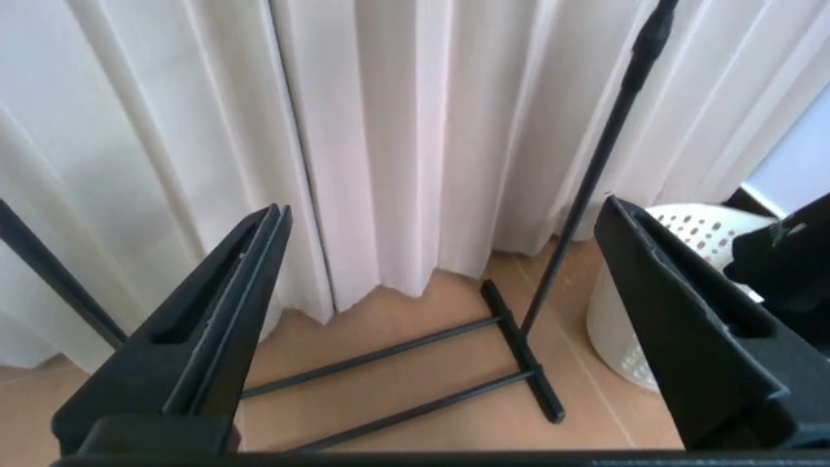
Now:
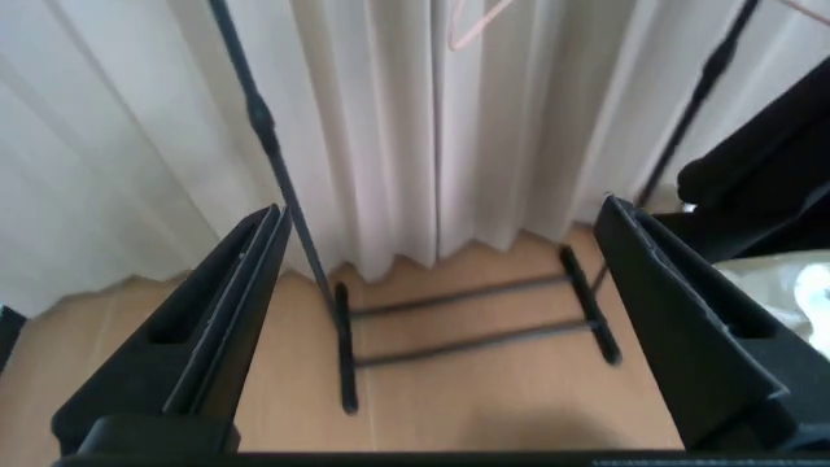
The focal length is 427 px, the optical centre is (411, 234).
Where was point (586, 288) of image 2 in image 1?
[516, 331]
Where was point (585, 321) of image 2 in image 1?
[519, 370]
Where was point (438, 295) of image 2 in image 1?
[342, 357]
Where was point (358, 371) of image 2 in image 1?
out of view
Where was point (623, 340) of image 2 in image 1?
[562, 388]
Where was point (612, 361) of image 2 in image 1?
[554, 417]
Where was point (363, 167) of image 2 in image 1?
[214, 206]
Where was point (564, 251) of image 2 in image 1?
[486, 288]
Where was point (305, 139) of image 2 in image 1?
[117, 171]
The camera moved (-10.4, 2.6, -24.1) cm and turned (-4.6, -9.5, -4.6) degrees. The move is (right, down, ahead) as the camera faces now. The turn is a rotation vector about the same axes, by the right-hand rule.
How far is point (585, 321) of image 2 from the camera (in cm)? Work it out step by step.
Match in image 1: (519, 370)
Lens distortion: small
With the camera's turn undone = (519, 370) rotated by (4.6, 9.5, 4.6) degrees = (584, 351)
Disparity in y = 351 - 321 = 30 px
Pixels from centre = 351 - 234 = 117 px
Depth = (focal length * move down - pixels from centre * move ahead) / disparity = (427 * 2.6 - 117 * (-24.1)) / 30 = (1110.2 - (-2819.7)) / 30 = 3929.9 / 30 = 131.0 cm
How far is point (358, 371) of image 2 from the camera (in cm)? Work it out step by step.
Match in image 1: out of view, so can't triangulate
Depth ~ 124.3 cm
